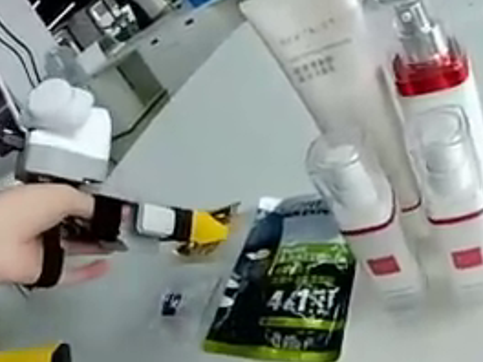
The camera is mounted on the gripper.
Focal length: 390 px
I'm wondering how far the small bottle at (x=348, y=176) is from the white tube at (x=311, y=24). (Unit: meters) Estimated: 0.079 meters.
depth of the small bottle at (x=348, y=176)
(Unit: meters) It's 0.163 meters away.
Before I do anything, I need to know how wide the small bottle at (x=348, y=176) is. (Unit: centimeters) I'd put it at 2.9 centimeters.
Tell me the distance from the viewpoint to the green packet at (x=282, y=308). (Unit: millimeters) Somewhere near 265 millimeters.
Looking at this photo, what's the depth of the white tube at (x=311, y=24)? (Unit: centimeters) I'd say 18.1 centimeters.
